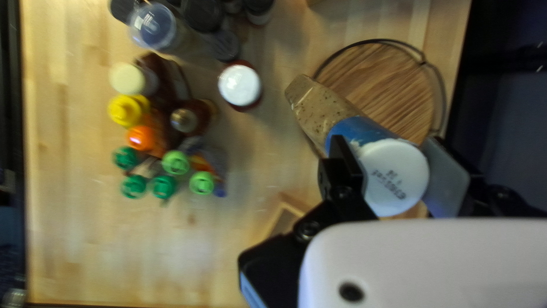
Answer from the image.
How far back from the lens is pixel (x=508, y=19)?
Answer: 0.62 m
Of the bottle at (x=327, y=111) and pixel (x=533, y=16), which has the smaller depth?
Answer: the bottle at (x=327, y=111)
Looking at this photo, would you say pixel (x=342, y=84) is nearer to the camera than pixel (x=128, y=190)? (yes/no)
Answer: no
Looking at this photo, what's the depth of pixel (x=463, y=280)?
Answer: 0.07 m
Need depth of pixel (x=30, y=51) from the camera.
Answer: 0.51 m
